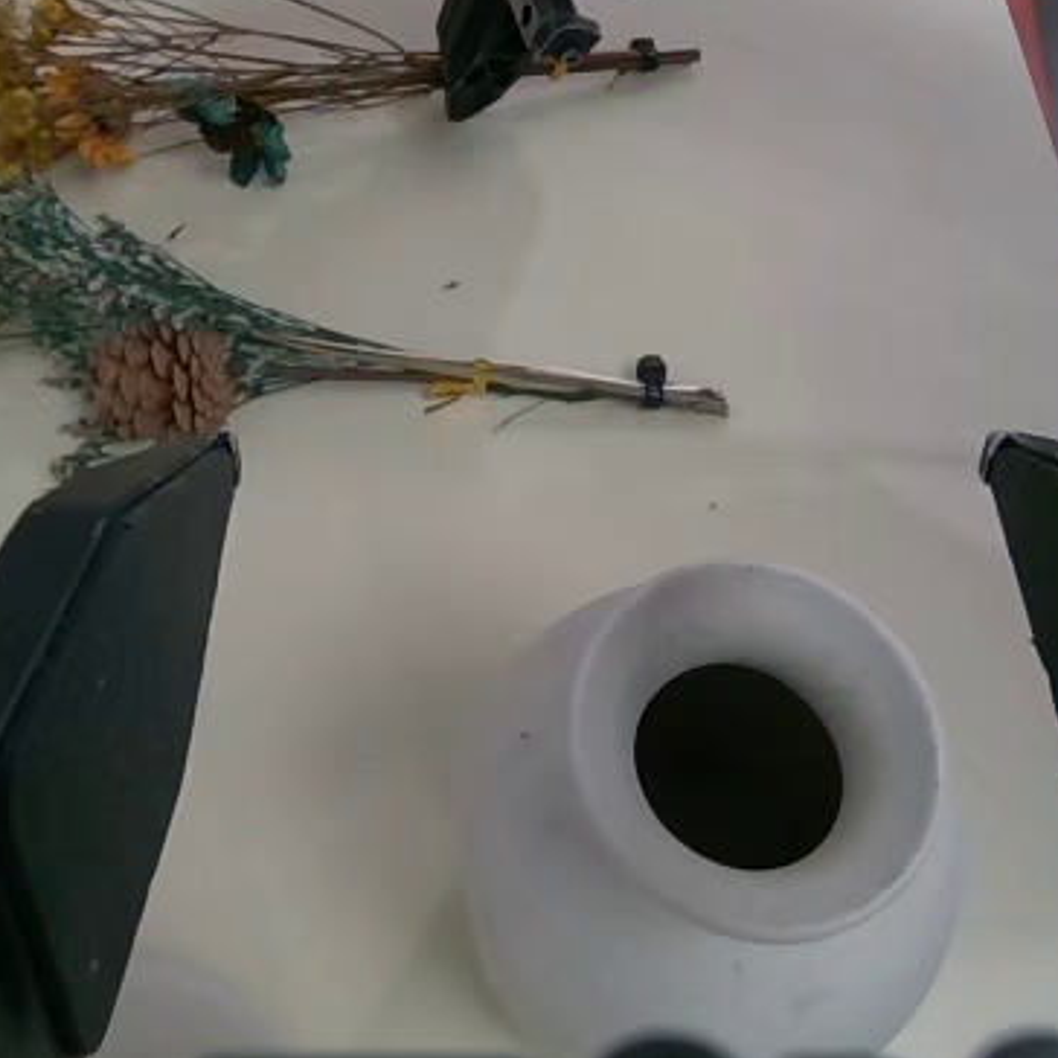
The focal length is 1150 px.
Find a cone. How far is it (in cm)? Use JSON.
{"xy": [158, 376], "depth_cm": 31.0}
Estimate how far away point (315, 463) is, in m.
0.322
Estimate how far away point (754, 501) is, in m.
0.307
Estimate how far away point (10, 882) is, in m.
0.061
